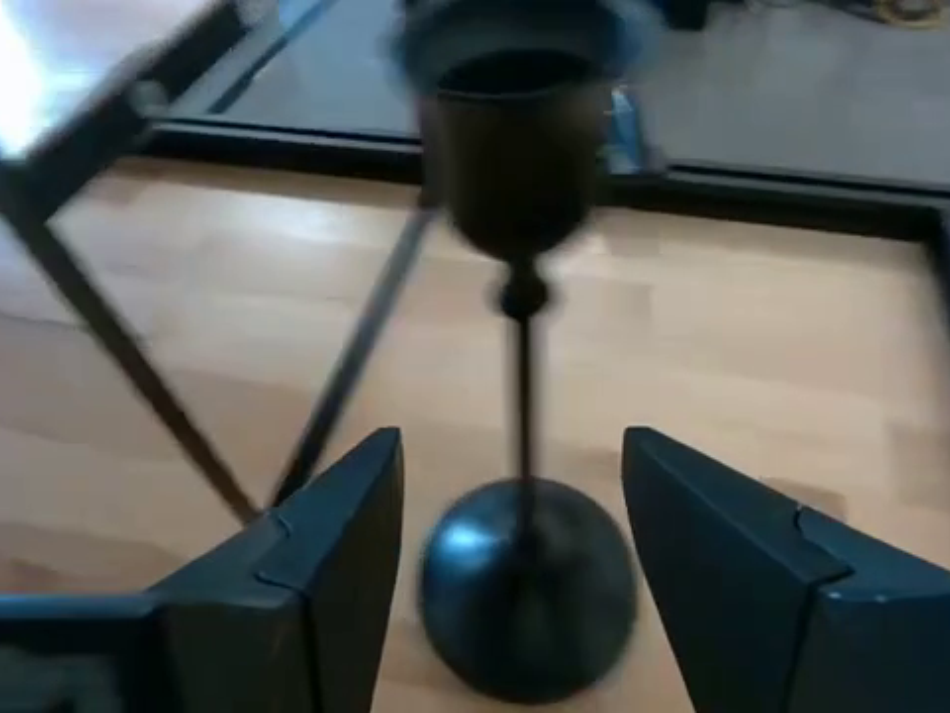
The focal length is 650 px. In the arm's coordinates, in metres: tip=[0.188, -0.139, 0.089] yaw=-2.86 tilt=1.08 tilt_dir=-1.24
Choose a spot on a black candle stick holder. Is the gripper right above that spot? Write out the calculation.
Black candle stick holder: pixel (515, 119)
Going straight down, the gripper lands at: (540, 647)
Error right in the image ≈ 0.001 m
Error up in the image ≈ 0.011 m
Image right, in the arm's axes = (cos(yaw), sin(yaw)) = (cos(-2.86), sin(-2.86)) = (-0.961, -0.278)
Image up, in the arm's axes = (-sin(yaw), cos(yaw)) = (0.278, -0.961)
Move = error right · image right + error up · image up = 0.001 · (-0.961, -0.278) + 0.011 · (0.278, -0.961) = (0.002, -0.011) m
Target = tip + move = (0.188, -0.139) + (0.002, -0.011) = (0.190, -0.150) m
Length of the move = √(0.002² + (-0.011)²) = 0.011 m
Lined up (within 0.02 m)? 0.011 < 0.02, so yes
